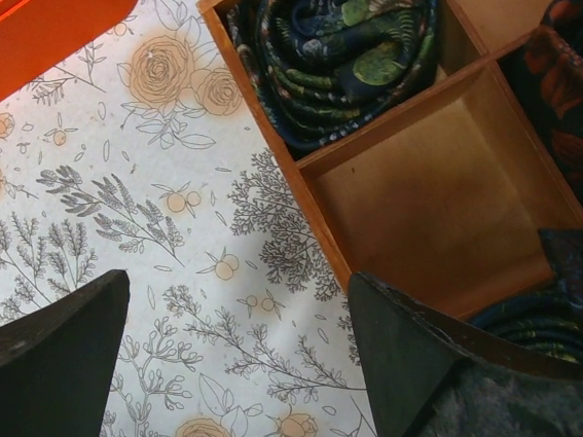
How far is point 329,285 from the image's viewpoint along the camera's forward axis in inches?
9.30

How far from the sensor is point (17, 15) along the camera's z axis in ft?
0.70

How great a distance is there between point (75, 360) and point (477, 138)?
20.0 cm

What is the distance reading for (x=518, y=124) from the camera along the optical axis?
0.590 feet

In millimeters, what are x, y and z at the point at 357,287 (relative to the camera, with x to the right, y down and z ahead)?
(20, 21, 140)

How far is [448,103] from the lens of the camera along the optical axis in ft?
0.73

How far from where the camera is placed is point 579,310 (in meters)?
0.13

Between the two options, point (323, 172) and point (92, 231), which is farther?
point (92, 231)

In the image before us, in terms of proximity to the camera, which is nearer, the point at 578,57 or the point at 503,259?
the point at 578,57

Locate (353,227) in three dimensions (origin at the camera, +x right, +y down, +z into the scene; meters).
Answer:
(0.030, 0.005, 0.231)

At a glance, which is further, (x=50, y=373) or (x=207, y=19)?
(x=207, y=19)

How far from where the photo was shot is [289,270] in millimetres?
240

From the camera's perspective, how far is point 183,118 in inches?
9.89

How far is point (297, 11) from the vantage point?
0.585 feet

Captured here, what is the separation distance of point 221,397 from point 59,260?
0.13 m

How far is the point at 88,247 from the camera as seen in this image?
10.23 inches

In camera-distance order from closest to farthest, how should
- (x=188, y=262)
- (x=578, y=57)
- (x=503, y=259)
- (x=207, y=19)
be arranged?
(x=578, y=57) → (x=207, y=19) → (x=503, y=259) → (x=188, y=262)

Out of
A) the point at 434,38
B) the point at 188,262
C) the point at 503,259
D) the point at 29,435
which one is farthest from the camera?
the point at 188,262

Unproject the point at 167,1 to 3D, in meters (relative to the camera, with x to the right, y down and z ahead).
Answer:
(-0.073, -0.127, 0.254)

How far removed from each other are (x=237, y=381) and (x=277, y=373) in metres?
0.02

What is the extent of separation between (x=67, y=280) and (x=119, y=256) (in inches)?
1.58

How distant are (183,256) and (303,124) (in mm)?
106

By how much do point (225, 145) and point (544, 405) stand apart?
21.1 cm
